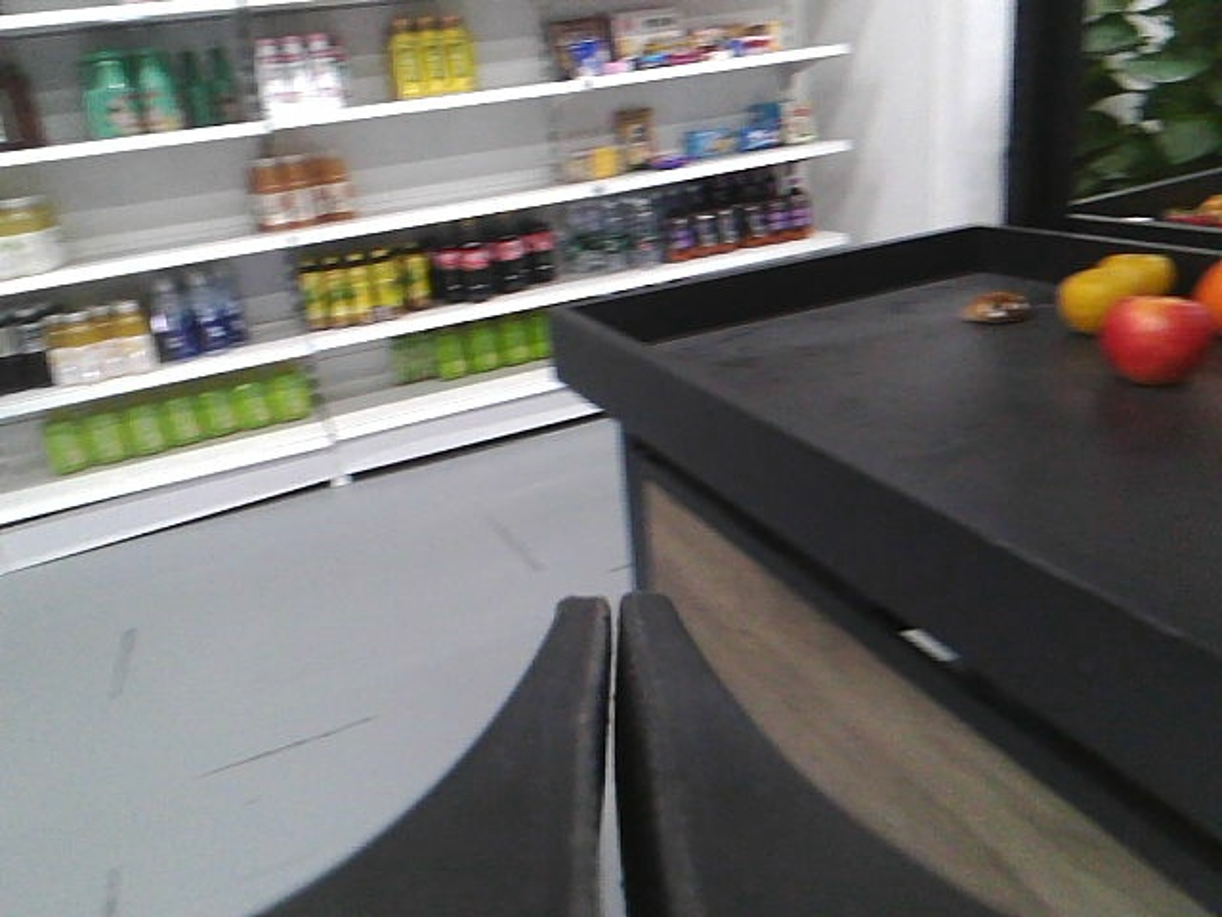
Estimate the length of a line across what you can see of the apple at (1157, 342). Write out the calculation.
True size ≈ 8.5 cm
Edges: (1157, 297), (1157, 384)
Size in the image = 384 - 297 = 87 px
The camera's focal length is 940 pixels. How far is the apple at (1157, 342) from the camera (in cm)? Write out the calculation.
Distance = focal length × true size / size in the image = 940 × 8.5 / 87 = 91.8 cm
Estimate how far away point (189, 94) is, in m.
2.53
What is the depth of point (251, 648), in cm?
195.4
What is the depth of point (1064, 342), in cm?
108.7
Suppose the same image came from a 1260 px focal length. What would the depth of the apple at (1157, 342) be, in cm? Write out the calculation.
Distance = focal length × true size / size in the image = 1260 × 8.5 / 87 = 123.1 cm
